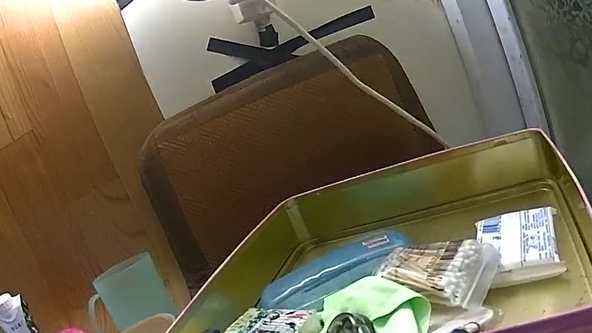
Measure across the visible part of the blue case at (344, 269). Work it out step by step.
Real size ≈ 13.6 cm
Endpoints: (271, 308), (407, 237)
Size in pixels = sqrt((407 - 271)^2 + (308 - 237)^2) = 153 px
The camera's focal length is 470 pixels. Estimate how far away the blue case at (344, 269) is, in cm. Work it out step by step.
Distance = focal length * real size / size in pixels = 470 * 13.6 / 153 = 41.8 cm
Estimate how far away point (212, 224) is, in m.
0.592
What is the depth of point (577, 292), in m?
0.295
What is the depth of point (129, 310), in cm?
50.5
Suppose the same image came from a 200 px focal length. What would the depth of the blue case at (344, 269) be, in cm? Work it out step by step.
Distance = focal length * real size / size in pixels = 200 * 13.6 / 153 = 17.8 cm
